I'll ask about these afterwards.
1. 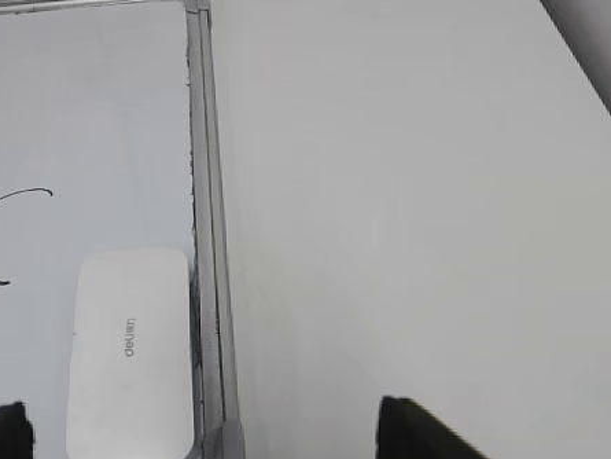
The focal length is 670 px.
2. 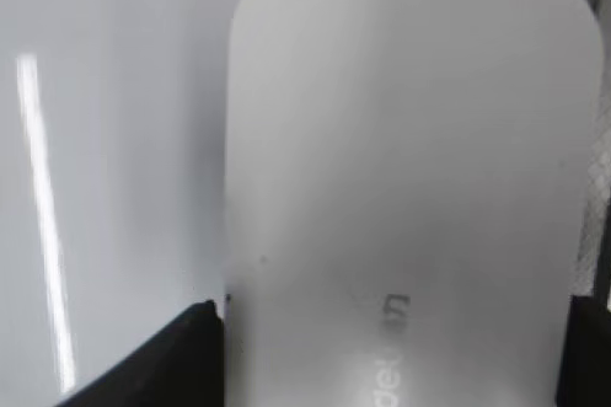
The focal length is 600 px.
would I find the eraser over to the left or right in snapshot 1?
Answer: left
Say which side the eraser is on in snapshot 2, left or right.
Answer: right
